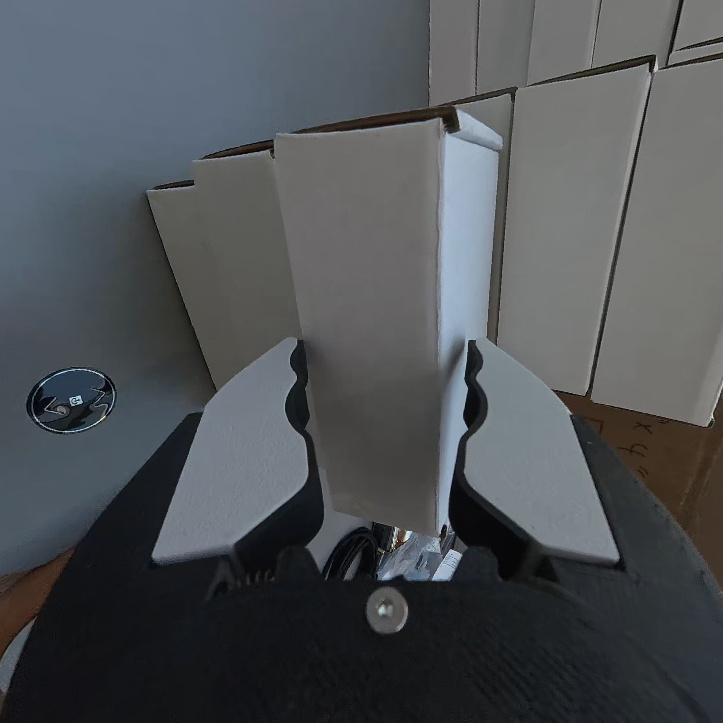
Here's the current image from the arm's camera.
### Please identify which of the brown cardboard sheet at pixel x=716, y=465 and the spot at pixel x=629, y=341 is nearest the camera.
The spot at pixel x=629, y=341 is nearer the lens.

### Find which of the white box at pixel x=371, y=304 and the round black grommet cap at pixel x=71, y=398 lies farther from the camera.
The round black grommet cap is farther.

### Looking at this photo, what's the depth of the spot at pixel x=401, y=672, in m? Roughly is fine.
Estimated at 0.04 m.

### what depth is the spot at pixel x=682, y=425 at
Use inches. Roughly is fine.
Around 9 in.

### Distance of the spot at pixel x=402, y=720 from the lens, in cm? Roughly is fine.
Maybe 4 cm.

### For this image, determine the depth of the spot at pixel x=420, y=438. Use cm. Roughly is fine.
Close to 13 cm.

